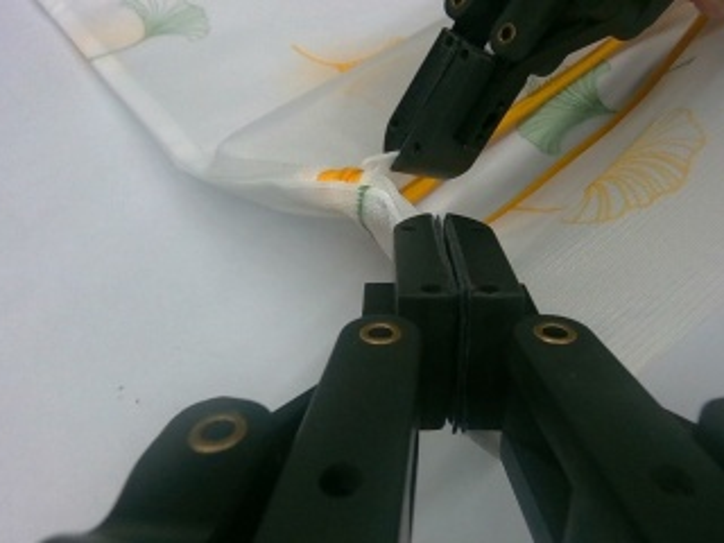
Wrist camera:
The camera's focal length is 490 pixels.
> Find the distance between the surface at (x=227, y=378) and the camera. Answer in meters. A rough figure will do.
About 0.15 m from the camera.
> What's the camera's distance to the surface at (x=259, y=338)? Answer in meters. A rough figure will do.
0.16 m.
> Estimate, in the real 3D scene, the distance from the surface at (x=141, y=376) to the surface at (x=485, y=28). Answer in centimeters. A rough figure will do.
I get 14 cm.
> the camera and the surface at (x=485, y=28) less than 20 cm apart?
yep
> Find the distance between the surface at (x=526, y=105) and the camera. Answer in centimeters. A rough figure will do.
Close to 19 cm.
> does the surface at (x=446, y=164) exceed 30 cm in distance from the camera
nope
